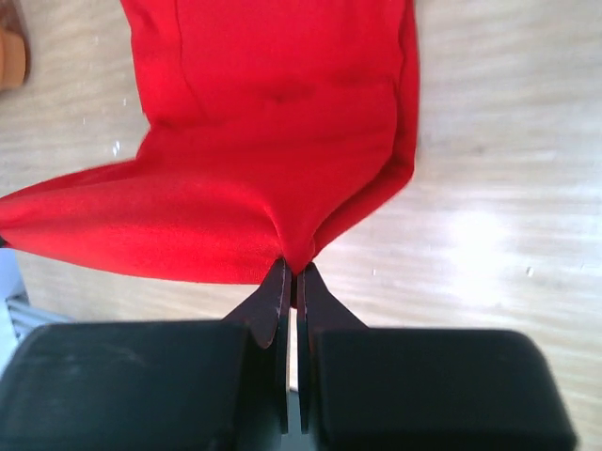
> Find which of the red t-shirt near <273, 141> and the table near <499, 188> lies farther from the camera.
the red t-shirt
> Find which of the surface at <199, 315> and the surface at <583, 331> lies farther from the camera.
the surface at <199, 315>
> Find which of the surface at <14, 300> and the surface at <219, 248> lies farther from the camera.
the surface at <14, 300>
